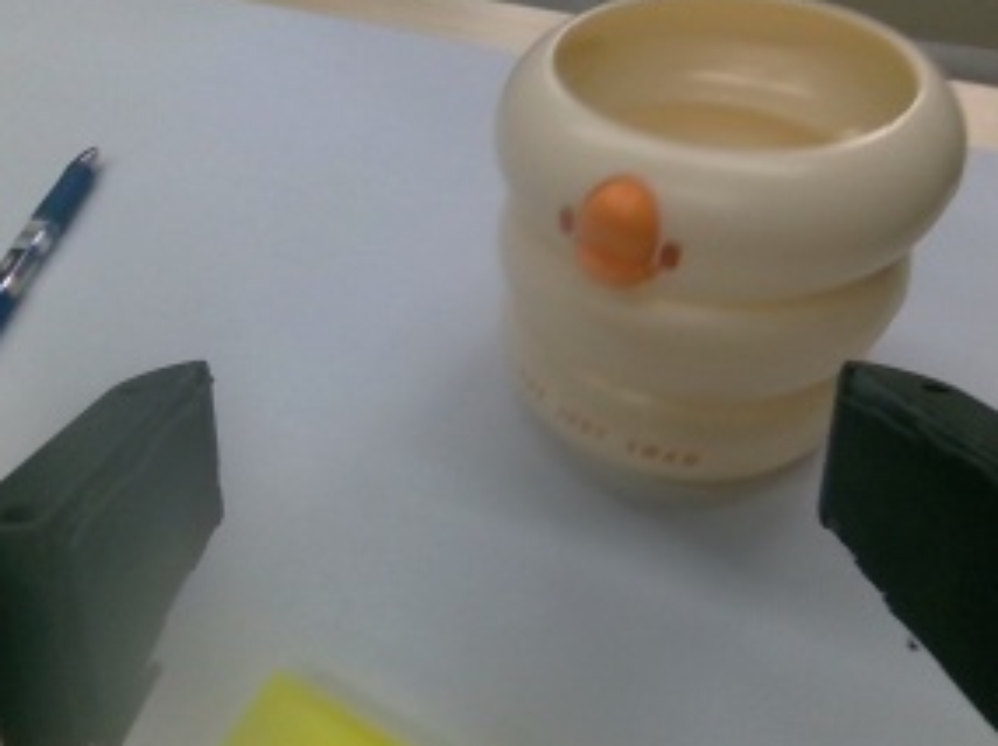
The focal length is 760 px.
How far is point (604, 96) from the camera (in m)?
0.199
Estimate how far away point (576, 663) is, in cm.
17.5
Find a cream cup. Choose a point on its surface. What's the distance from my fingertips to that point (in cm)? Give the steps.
Where the fingertips would meet: pixel (513, 407), depth ≈ 11.2 cm
Cream cup: pixel (730, 260), depth ≈ 14.6 cm
Ahead = object depth - fingertip depth = 14.6 - 11.2 = 3.4 cm
Right of the fingertips ≈ 4.4 cm
Down from the fingertips ≈ -2.6 cm
Distance = √(ahead² + right² + down²) = √(3.4² + 4.4² + (-2.6)²) = 6.1 cm
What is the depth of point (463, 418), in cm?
22.8
